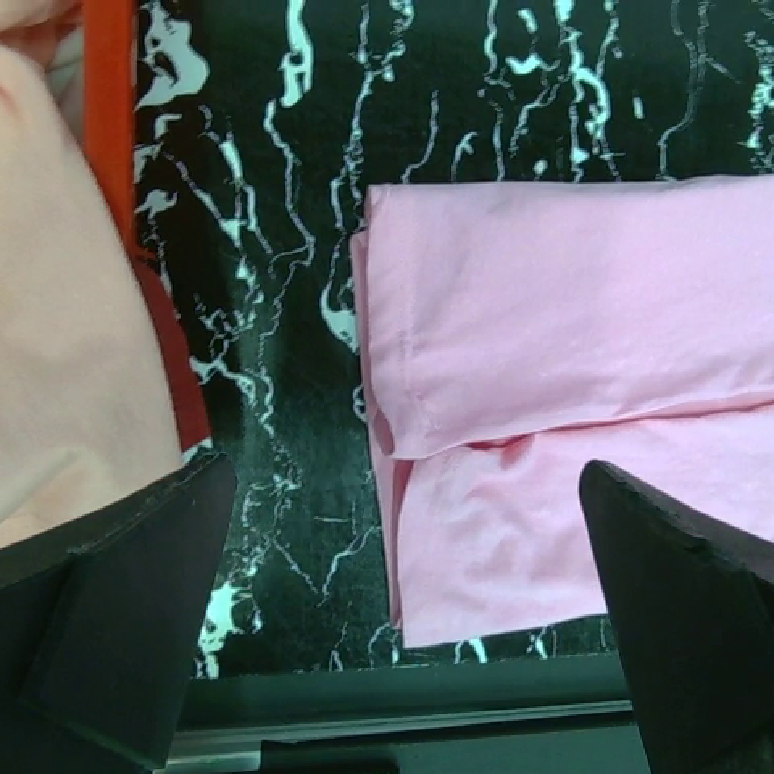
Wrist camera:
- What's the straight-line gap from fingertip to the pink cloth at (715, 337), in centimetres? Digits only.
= 24.9
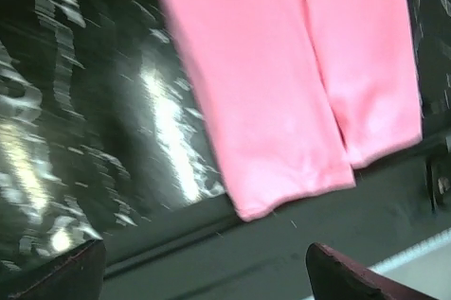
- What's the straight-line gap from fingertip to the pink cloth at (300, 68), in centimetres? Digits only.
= 25.6
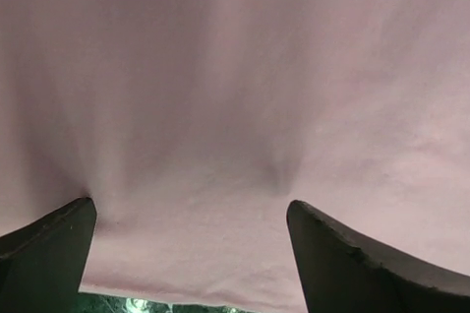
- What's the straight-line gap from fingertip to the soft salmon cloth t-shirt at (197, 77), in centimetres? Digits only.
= 5.2
